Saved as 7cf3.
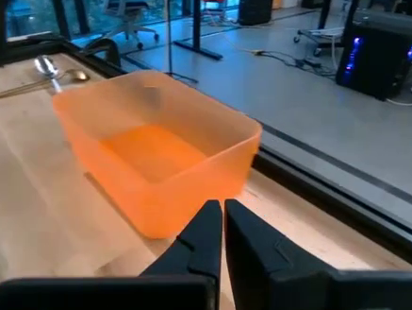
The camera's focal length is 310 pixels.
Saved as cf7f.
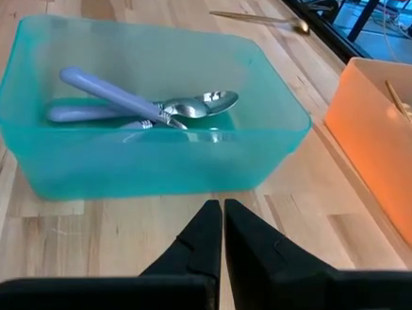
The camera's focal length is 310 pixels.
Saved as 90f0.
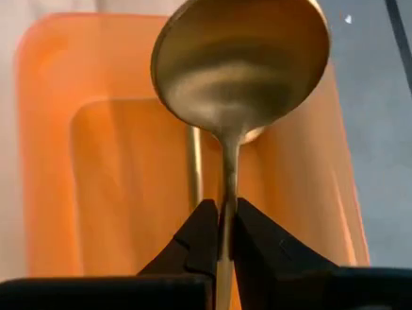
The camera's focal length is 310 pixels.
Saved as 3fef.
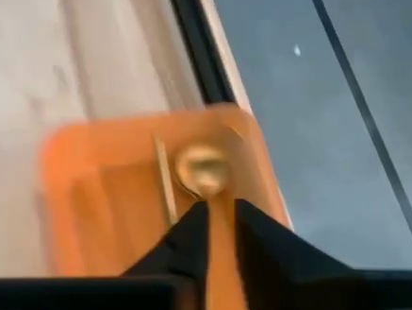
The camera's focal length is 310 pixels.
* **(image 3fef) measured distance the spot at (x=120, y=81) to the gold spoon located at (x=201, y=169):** 0.095 meters
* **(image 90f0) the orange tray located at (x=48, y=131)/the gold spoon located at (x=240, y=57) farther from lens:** the orange tray
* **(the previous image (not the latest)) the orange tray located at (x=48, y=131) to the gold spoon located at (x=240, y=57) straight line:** 0.117 meters
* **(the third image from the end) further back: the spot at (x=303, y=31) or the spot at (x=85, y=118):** the spot at (x=303, y=31)
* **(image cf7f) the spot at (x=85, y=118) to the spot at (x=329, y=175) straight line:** 0.215 meters
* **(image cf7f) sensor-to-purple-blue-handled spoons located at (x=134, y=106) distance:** 0.243 meters
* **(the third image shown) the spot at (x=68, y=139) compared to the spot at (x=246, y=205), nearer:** the spot at (x=246, y=205)
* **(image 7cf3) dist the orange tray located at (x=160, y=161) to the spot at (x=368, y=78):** 2.666 meters
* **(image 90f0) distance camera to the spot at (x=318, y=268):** 0.061 meters
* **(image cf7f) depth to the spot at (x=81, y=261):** 0.169 meters
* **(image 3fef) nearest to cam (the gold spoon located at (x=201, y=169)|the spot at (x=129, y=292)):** the spot at (x=129, y=292)
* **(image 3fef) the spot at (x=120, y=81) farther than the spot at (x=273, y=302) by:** 0.170 meters
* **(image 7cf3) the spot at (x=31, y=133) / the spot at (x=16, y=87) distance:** 0.164 meters
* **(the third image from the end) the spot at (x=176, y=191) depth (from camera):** 0.217 meters
